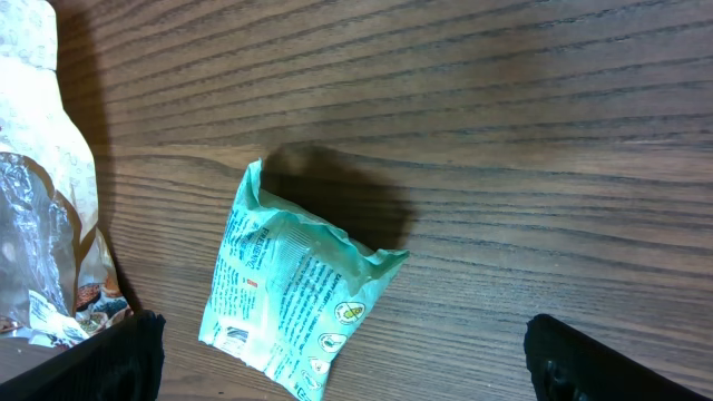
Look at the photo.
How far is it from the fingertips to the teal plastic packet near column 301, row 280? I need it in centimeters.

about 5.1 centimeters

